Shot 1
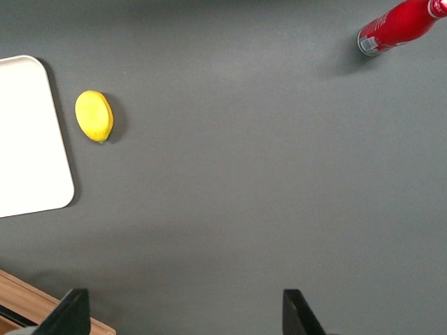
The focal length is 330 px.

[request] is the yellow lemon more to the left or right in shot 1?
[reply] left
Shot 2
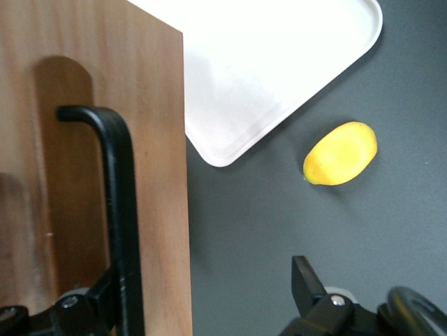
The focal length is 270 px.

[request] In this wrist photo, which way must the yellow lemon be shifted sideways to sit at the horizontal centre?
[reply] left
